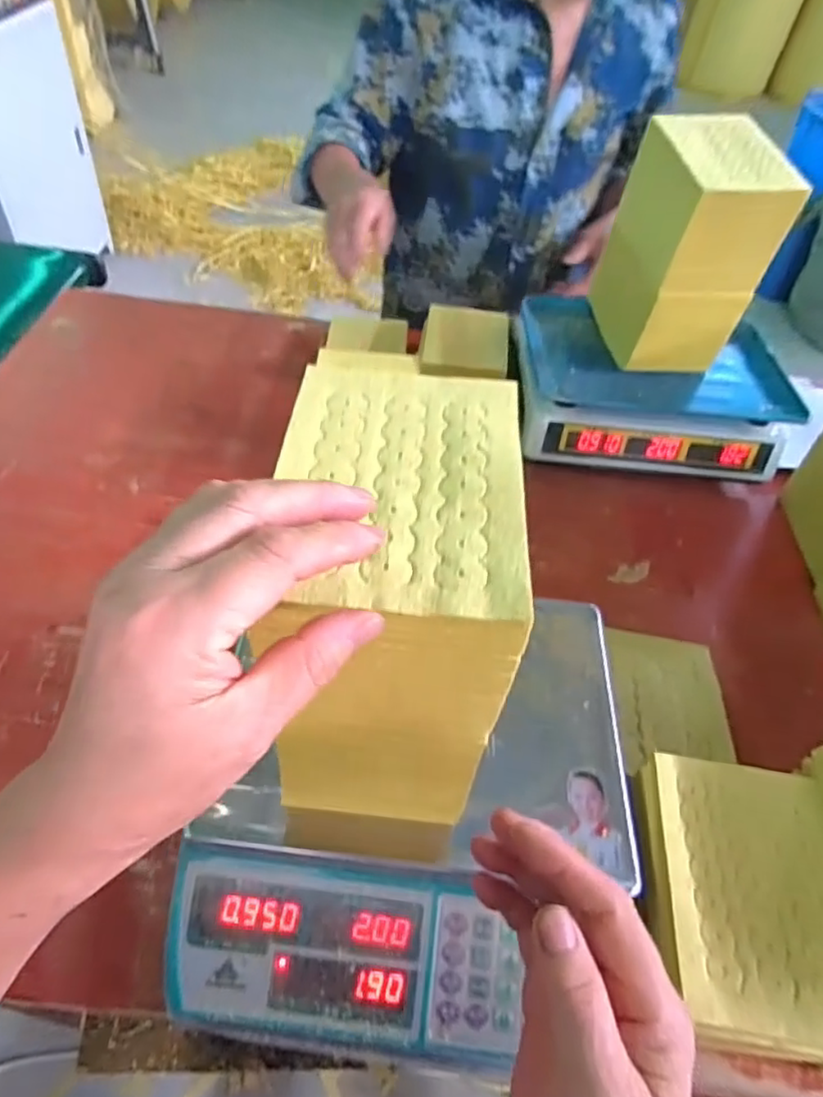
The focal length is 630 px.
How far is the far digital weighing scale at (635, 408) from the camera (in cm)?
84.5
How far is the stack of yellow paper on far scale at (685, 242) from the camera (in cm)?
74.2
